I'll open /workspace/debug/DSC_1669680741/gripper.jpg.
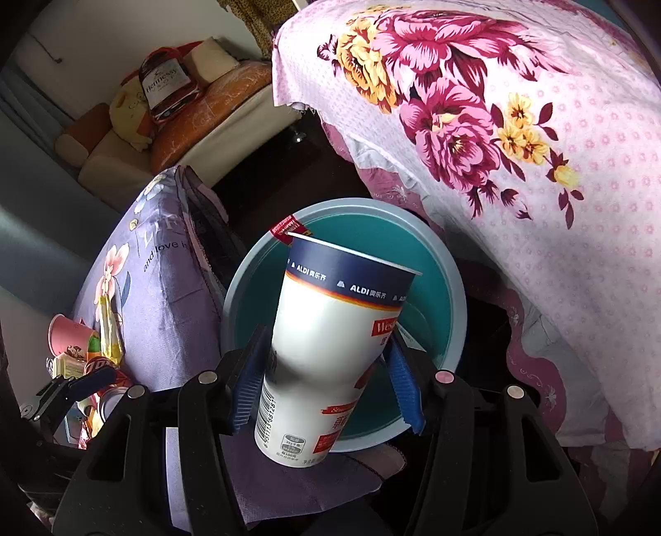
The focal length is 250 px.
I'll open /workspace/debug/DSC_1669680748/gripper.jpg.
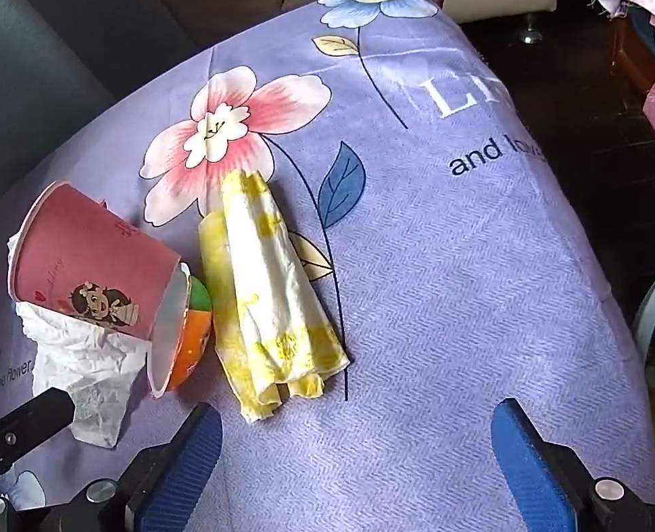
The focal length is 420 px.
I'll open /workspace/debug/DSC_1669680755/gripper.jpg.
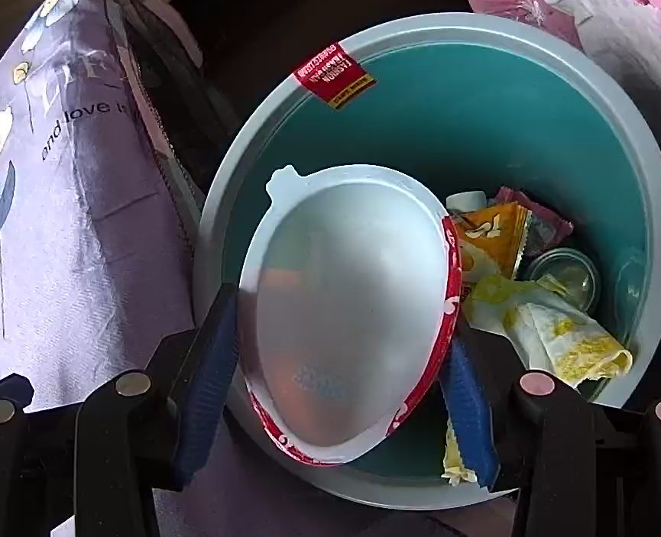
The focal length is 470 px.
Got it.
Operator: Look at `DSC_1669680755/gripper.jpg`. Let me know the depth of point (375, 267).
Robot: 11.4 centimeters.
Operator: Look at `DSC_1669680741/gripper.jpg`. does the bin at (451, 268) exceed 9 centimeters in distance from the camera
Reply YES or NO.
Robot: YES.
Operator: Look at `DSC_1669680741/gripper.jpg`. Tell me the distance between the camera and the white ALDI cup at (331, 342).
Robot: 8.9 centimeters.
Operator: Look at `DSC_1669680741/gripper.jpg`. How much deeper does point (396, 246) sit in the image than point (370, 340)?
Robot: 16.6 centimeters.
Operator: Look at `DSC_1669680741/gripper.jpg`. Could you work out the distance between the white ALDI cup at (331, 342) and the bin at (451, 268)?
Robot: 13.6 centimeters.
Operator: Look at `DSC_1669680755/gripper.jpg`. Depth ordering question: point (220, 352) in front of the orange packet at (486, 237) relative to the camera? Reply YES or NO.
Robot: YES.
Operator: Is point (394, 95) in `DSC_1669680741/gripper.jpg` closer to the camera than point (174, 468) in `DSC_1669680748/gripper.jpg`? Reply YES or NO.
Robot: NO.
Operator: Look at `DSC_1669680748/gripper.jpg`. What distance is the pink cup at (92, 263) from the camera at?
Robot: 18.6 centimeters.
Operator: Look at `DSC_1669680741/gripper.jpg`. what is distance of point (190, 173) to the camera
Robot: 49.5 centimeters.
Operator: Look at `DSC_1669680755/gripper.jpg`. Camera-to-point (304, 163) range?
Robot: 28.0 centimeters.
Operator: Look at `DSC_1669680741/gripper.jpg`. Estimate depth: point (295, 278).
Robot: 9.5 centimeters.
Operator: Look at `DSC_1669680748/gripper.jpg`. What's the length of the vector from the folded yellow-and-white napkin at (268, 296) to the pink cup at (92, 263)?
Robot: 9.3 centimeters.
